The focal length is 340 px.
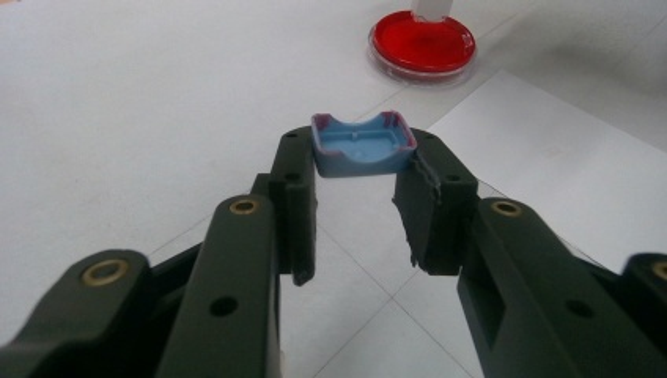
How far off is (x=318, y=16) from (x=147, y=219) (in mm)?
217

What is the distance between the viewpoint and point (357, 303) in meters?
0.15

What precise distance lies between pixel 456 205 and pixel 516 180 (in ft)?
0.45

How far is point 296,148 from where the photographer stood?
9.6 cm

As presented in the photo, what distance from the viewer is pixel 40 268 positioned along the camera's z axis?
15.6 cm

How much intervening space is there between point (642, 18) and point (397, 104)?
269mm

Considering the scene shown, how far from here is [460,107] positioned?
0.23 m

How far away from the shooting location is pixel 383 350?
14.2cm

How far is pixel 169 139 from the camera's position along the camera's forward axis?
0.672 ft

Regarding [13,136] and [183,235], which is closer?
[183,235]

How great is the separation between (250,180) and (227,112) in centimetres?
5.8

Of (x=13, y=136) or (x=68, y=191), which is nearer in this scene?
(x=68, y=191)

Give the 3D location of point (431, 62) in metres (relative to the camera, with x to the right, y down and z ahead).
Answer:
(0.069, -0.089, 0.238)

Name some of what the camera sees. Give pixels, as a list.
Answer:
- blue cap (362,145)

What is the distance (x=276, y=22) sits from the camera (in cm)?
28.3

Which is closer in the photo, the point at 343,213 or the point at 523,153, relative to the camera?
the point at 343,213

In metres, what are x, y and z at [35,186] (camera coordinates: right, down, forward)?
(-0.160, -0.001, 0.182)

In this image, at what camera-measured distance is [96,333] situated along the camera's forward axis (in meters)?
0.05
